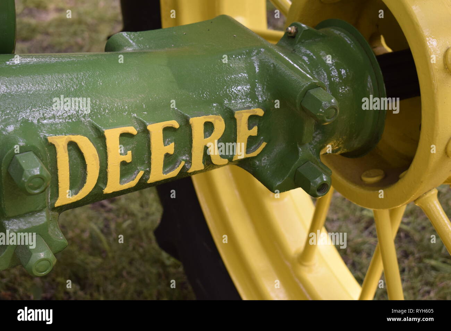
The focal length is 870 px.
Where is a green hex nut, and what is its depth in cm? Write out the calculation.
Location: (36, 257)
Endpoints: (18, 245), (51, 269)
Apparent span = √((51 - 18)² + (269 - 245)²) = 41 px
Actual span ≈ 3.9 cm
Distance from the camera = focal length × actual span / apparent span = 870 × 3.9 / 41 = 82.8 cm
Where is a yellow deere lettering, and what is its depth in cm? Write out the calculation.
Location: (153, 155)
Endpoints: (58, 173), (256, 130)
Apparent span = √((256 - 58)² + (173 - 130)²) = 203 px
Actual span ≈ 20.5 cm
Distance from the camera = focal length × actual span / apparent span = 870 × 20.5 / 203 = 87.9 cm
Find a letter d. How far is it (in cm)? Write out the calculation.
Location: (65, 166)
Endpoints: (74, 135), (74, 201)
Apparent span = 201 - 135 = 66 px
Actual span ≈ 6.4 cm
Distance from the camera = focal length × actual span / apparent span = 870 × 6.4 / 66 = 84.4 cm
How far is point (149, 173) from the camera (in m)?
0.891
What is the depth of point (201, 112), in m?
0.901
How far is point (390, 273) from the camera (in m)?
1.132
